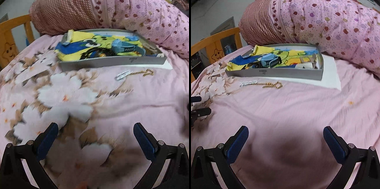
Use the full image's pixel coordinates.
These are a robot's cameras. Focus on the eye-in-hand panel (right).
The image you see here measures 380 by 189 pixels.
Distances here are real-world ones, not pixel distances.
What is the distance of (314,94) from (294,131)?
95 millimetres

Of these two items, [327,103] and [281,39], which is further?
[281,39]

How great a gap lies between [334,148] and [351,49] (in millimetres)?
350

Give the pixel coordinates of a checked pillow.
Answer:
(258, 24)

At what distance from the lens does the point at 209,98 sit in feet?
0.716

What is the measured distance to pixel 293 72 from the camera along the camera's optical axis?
8.94 inches

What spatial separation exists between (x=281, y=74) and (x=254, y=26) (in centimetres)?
39.8

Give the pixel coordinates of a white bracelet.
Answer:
[248, 83]

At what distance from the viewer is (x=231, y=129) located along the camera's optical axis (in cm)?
13.9

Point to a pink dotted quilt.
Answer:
[345, 33]

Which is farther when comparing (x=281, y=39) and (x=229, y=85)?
(x=281, y=39)

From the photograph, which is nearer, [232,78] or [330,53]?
[232,78]

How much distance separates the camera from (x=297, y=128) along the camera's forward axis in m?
0.136

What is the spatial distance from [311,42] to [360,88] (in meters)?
0.289

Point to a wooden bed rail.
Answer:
(200, 48)

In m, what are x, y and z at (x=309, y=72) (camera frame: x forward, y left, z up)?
(0.217, -0.059, 0.056)

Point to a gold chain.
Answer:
[272,85]

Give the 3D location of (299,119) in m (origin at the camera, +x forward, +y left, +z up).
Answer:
(0.147, -0.023, -0.043)

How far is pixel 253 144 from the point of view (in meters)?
0.118

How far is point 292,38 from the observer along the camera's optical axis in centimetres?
39.7

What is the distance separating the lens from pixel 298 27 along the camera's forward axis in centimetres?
32.4

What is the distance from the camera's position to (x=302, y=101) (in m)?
0.177

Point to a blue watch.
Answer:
(270, 60)
